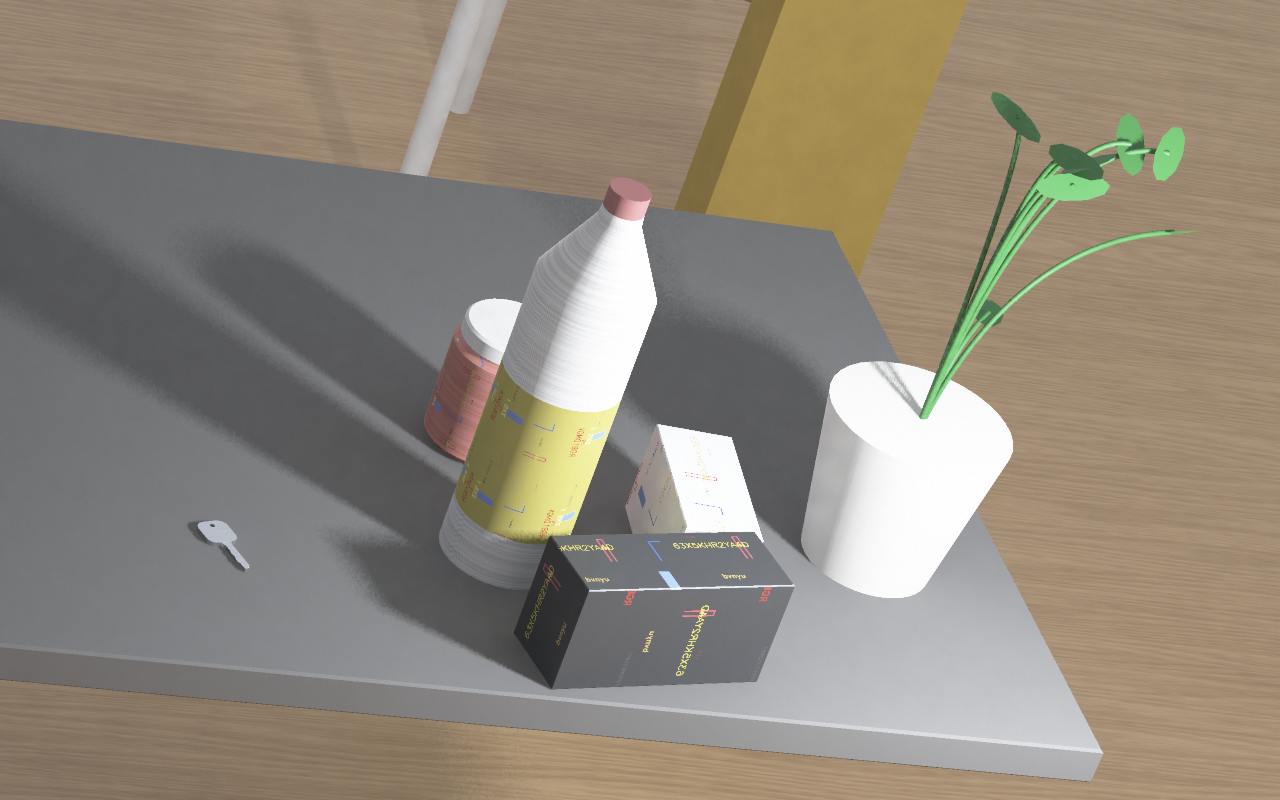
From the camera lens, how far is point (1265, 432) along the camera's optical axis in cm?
596.8

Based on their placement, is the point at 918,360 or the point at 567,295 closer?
the point at 567,295

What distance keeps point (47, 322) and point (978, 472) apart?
68.3cm

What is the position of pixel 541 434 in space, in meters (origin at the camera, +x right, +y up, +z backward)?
(-0.068, -0.024, -3.818)

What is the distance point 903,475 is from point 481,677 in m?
0.371

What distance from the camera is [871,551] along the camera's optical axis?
13.137 feet

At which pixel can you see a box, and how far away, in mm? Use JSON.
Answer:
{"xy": [653, 609], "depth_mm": 3793}

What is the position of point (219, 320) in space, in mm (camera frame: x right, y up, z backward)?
(-311, 59, -4066)

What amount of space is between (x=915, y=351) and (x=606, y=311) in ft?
6.985

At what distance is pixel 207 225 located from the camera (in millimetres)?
4176

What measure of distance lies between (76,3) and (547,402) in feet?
7.345

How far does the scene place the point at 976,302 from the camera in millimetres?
3947

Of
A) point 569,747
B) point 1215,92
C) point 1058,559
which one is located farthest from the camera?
point 1215,92

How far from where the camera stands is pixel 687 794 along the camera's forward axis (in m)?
5.044

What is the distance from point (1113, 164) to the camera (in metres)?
6.395

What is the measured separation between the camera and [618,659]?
12.492 feet

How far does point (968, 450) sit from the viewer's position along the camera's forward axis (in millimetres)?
3991

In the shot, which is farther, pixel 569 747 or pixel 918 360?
pixel 918 360
